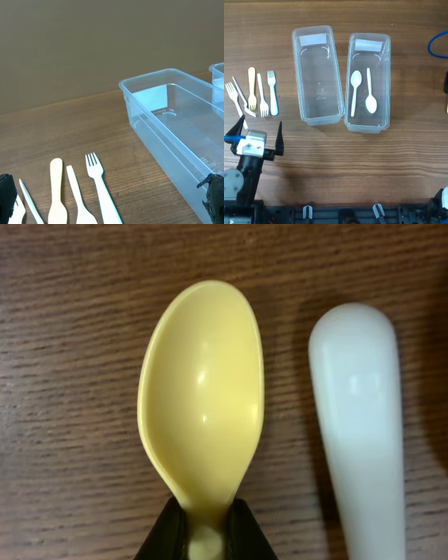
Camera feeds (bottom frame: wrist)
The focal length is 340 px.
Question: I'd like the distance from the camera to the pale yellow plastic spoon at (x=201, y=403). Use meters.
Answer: 0.085 m.

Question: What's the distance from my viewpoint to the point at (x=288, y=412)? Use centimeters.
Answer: 9.6 cm.

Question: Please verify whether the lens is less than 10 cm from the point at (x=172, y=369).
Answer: Yep.

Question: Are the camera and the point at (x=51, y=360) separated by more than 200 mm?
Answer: Nope.

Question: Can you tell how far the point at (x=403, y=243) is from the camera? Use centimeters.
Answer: 9.1 cm.

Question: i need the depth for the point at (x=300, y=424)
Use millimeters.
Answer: 97 mm.

